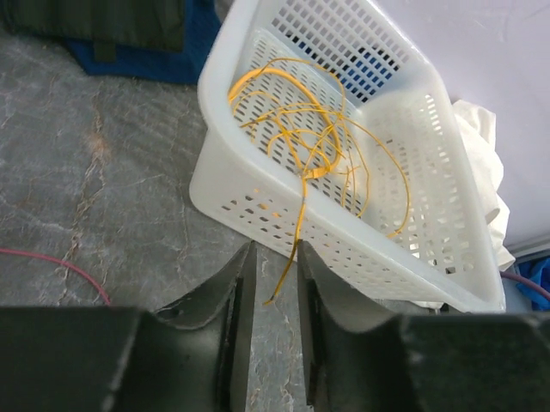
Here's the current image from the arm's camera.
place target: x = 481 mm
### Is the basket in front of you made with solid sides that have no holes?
No, the basket's sides have many small holes in them.

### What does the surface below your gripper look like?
It is a dark grey, stone-like surface with some brownish cracks or veins.

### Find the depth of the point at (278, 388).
Roughly 22.1 centimetres.

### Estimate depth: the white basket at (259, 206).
The white basket at (259, 206) sits about 19.4 centimetres away.

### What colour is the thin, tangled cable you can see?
The tangled cable is yellow-orange.

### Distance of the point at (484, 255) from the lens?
Roughly 27.0 centimetres from the viewpoint.

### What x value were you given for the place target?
The x value given for the place target is 481 mm.

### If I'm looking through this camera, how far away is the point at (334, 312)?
It's about 7.3 centimetres away.

